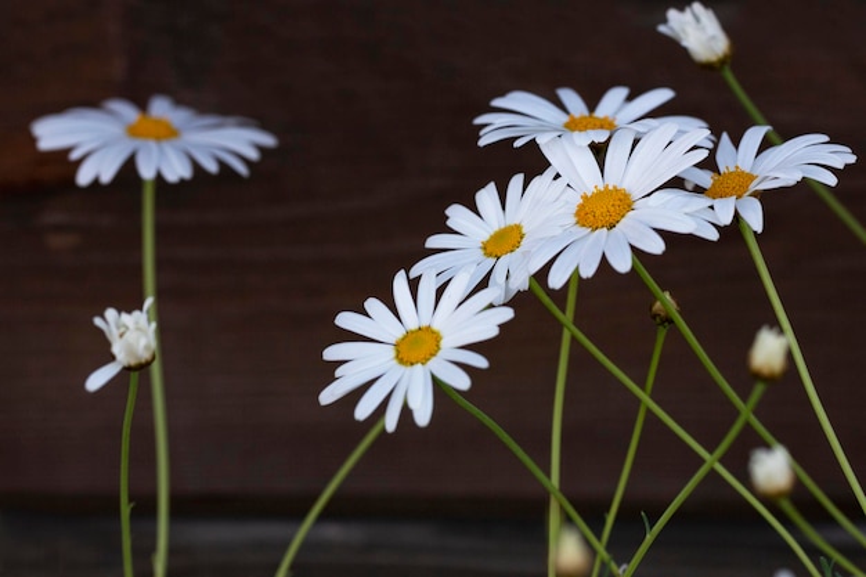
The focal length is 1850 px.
**What does the yellow pollen disc near (602, 208) measure across? A rough figure will do. Answer in a sentence.**
The yellow pollen disc near (602, 208) is approximately 1 cm in width.

**What's the camera depth reading for the white flower bud near (125, 343)? A rough figure will do. Answer in a sentence.**
The camera sees the white flower bud near (125, 343) at a depth of 37 cm.

**length the white flower bud near (125, 343) please
A rough figure will do. Answer in a sentence.**
Judging from the image, the white flower bud near (125, 343) is about 2 cm long.

